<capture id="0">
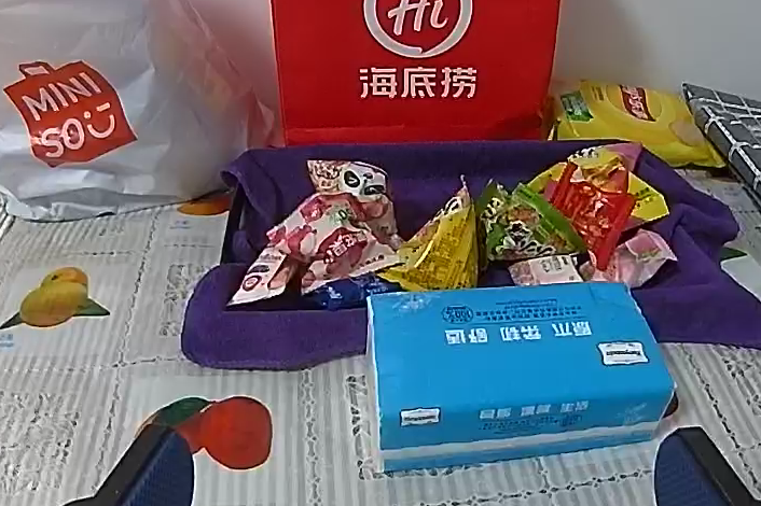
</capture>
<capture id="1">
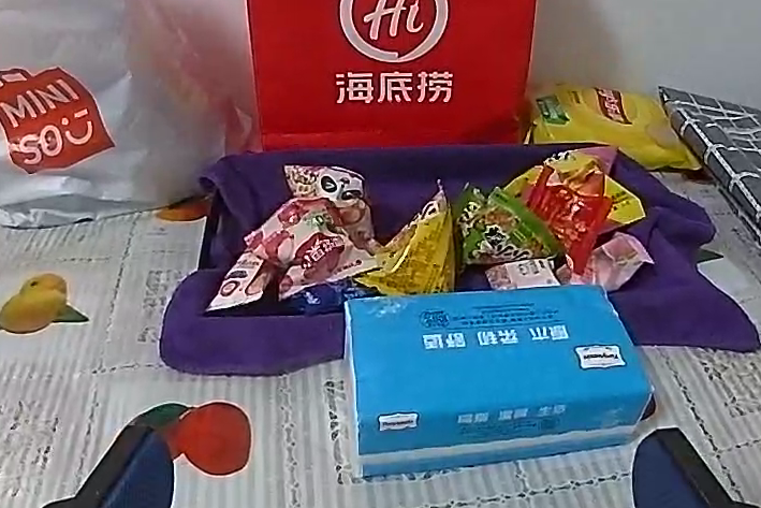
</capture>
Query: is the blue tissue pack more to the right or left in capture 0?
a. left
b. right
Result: b
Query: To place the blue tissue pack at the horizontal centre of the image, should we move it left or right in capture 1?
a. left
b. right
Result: a
